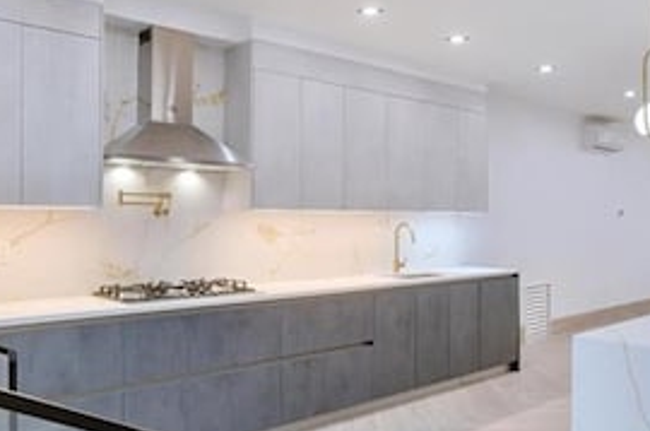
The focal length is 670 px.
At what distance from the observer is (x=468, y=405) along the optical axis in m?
4.89

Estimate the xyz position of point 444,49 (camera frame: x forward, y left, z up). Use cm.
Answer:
(497, -88, 123)

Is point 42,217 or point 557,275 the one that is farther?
point 557,275

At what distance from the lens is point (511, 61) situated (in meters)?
5.34

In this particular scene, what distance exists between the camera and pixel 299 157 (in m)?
4.60

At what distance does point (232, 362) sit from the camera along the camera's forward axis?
3858mm

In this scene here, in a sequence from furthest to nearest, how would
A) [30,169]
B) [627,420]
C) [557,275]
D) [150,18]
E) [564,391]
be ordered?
[557,275] > [564,391] > [150,18] > [30,169] > [627,420]

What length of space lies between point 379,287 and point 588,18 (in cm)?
221

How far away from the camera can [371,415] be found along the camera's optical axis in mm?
4625

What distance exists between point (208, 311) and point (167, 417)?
600mm

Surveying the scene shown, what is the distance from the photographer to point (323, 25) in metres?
4.41

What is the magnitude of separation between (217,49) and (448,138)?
2194 mm

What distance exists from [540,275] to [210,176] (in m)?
4.36

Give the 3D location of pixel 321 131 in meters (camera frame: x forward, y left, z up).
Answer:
(4.72, 0.03, 0.60)

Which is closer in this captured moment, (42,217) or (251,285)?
(42,217)

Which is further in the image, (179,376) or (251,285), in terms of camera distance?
(251,285)

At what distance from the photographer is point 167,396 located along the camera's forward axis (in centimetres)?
357

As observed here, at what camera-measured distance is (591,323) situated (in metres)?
8.14

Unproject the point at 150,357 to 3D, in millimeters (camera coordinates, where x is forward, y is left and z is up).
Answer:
(3504, 918, -744)

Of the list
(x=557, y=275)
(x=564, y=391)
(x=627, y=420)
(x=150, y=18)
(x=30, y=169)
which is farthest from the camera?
(x=557, y=275)

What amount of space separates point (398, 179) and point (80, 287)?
8.31 ft

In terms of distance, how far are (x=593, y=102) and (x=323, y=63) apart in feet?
12.5

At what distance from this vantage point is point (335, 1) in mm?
3900
